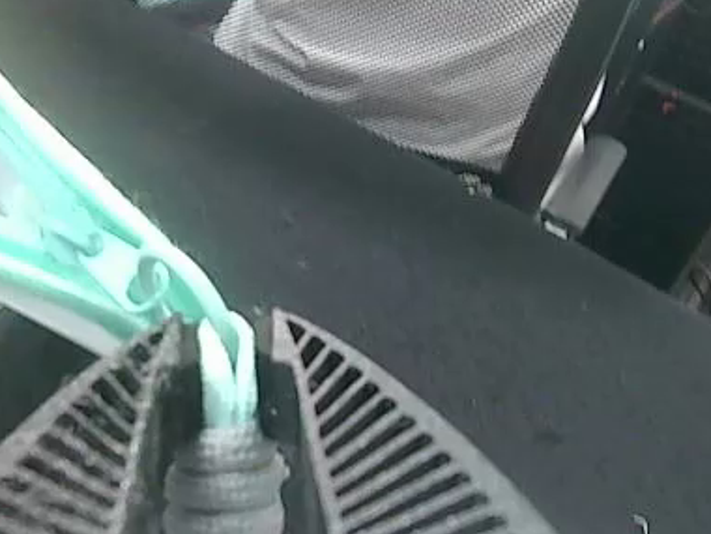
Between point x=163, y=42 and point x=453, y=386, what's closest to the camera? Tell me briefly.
point x=453, y=386
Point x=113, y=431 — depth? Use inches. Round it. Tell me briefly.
The camera is 4in from point x=113, y=431.
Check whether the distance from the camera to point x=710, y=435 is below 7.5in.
No.
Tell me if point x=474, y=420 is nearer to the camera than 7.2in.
No.
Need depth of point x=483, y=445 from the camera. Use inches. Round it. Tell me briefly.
Point x=483, y=445 sits about 14in away.
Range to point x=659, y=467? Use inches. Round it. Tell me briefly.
It's about 14in away.
